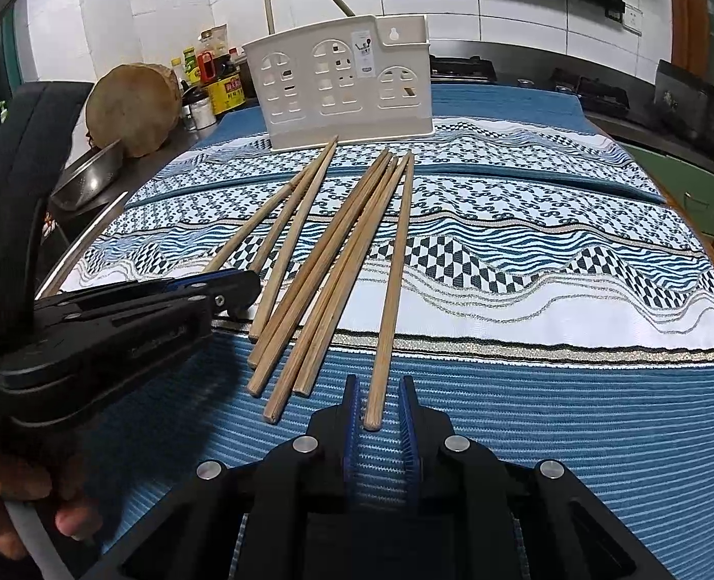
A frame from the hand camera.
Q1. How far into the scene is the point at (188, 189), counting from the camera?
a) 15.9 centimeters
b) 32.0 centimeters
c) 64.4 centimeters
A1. b) 32.0 centimeters

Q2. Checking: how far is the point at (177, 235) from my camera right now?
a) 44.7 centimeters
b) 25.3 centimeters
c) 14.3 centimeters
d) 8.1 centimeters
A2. b) 25.3 centimeters

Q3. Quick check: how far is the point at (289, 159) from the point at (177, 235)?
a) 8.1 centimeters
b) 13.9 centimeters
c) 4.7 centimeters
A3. b) 13.9 centimeters

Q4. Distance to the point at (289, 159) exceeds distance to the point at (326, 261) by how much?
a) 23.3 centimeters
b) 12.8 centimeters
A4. b) 12.8 centimeters

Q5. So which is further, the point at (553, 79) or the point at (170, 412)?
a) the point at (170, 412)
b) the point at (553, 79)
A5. b) the point at (553, 79)

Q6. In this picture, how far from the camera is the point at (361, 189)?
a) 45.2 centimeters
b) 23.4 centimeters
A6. b) 23.4 centimeters

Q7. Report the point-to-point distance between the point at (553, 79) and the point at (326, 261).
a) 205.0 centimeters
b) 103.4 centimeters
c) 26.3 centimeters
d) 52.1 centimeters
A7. b) 103.4 centimeters

